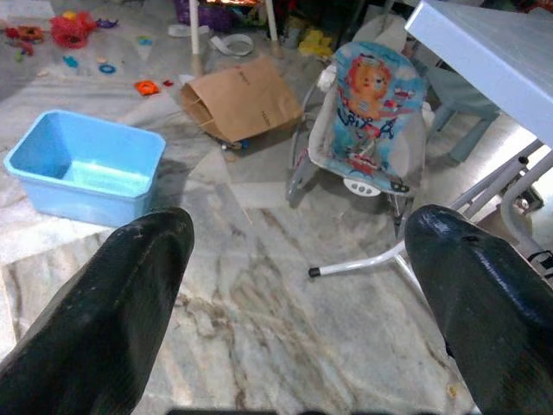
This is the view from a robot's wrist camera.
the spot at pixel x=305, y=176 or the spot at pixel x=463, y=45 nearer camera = The spot at pixel x=463, y=45
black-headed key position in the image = Can't see any black-headed key
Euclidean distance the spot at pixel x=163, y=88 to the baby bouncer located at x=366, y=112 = 72.7 centimeters
